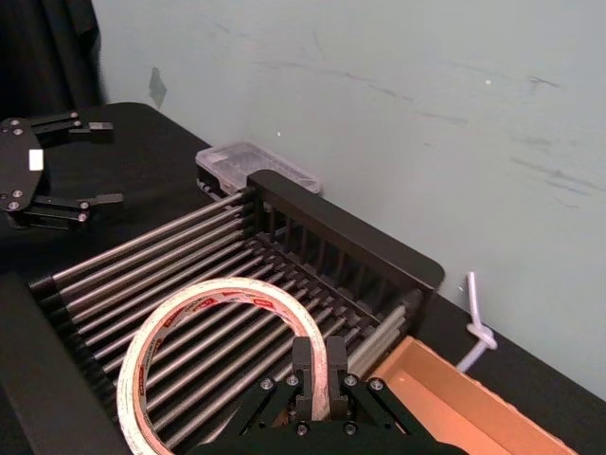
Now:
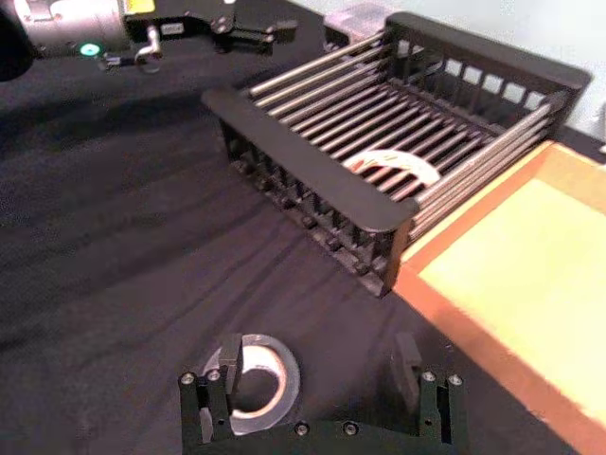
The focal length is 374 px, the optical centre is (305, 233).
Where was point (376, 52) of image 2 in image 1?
[237, 210]
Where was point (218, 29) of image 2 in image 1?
[9, 206]
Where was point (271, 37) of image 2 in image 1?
[86, 214]
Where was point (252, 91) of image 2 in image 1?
[56, 277]
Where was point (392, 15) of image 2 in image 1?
[254, 173]
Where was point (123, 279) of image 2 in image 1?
out of view
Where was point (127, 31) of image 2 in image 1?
out of view
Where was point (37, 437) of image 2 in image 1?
out of view
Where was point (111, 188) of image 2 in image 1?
out of view
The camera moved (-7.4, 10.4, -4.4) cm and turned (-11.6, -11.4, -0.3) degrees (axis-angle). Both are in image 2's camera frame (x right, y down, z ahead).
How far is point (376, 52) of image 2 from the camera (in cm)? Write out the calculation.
Match in image 1: (237, 210)
Lens distortion: small
With the camera's turn undone = (237, 210) rotated by (11.6, 11.4, 0.3) degrees = (312, 133)
Disparity in y = 133 - 52 = 81 px
Pixels from centre = 133 - 233 = -100 px
Depth = (focal length × move down - pixels from centre × move ahead) / disparity = (374 × 10.4 - (-100) × (-4.4)) / 81 = (3889.6 - 440) / 81 = 3449.6 / 81 = 42.6 cm
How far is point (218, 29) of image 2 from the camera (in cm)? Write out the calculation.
Match in image 1: (9, 206)
Lens distortion: small
With the camera's turn undone = (9, 206) rotated by (11.6, 11.4, 0.3) degrees = (108, 134)
Disparity in x = 108 - 218 = -110 px
Pixels from centre = 108 - 305 = -197 px
Depth = (focal length × move right - pixels from centre × move ahead) / disparity = (374 × (-7.4) - (-197) × (-4.4)) / (-110) = (-2767.6 - 866.8) / (-110) = -3634.4 / (-110) = 33.0 cm
